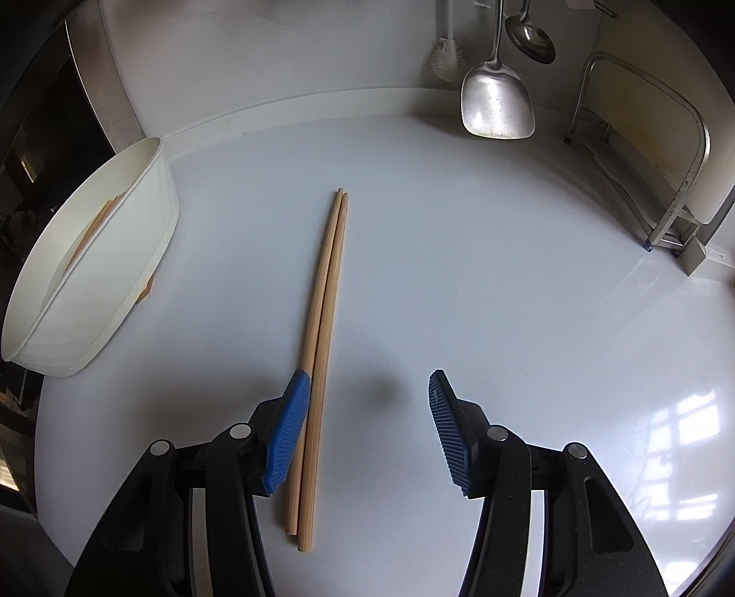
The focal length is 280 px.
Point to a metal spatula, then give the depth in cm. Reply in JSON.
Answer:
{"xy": [496, 101], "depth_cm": 21.6}

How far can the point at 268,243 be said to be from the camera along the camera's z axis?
7.72 inches

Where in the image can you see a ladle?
(530, 39)

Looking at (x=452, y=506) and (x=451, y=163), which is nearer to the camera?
(x=452, y=506)

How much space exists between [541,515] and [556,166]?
33.2 centimetres

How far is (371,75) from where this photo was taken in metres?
0.268

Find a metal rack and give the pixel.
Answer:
(652, 160)

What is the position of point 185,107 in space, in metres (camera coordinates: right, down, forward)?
(-0.277, -0.311, 0.271)

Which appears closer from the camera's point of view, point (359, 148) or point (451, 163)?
point (451, 163)

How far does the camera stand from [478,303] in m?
0.160

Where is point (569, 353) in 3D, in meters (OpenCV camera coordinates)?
(0.122, 0.024, 0.139)

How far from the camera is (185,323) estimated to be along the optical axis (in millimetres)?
166

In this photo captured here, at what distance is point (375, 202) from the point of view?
210 mm

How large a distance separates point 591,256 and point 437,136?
208 mm

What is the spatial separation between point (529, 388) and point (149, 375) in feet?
0.784

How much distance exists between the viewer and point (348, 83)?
0.279 meters

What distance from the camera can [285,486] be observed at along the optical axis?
11.5 centimetres

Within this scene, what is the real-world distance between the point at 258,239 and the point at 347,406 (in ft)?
0.463

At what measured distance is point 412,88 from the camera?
0.274 meters

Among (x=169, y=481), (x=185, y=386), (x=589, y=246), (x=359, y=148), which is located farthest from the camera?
(x=359, y=148)
